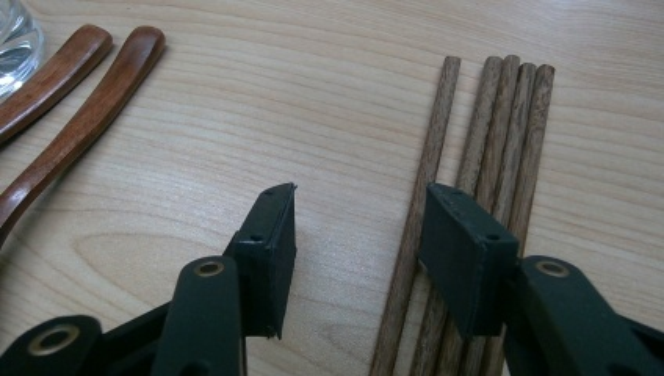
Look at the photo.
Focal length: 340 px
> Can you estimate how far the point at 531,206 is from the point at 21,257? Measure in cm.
about 17.4 cm
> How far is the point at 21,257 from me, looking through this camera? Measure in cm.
about 11.2 cm
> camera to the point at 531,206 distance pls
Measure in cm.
about 11.9 cm
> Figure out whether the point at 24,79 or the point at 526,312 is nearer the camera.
the point at 526,312
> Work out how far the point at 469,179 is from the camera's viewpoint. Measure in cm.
about 12.2 cm
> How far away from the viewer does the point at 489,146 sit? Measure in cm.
about 12.8 cm
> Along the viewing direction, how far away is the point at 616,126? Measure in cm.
about 14.0 cm
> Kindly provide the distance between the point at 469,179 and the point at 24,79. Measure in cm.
about 18.5 cm
